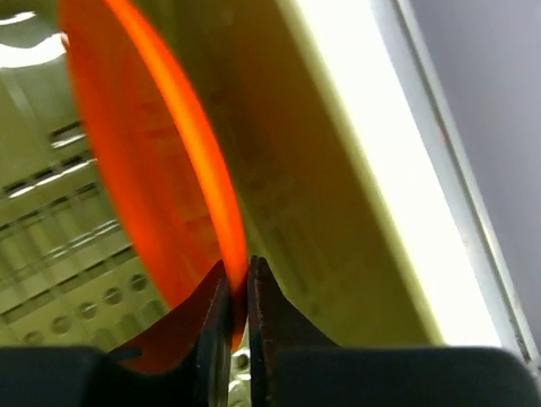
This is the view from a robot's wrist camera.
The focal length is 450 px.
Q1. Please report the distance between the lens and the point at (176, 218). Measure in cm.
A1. 19.8 cm

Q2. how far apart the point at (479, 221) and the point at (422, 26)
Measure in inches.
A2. 6.6 in

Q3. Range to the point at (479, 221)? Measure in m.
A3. 0.381 m

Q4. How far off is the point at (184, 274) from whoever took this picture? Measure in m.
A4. 0.206 m

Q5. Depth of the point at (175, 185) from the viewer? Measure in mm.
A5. 189 mm

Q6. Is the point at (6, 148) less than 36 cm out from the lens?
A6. yep

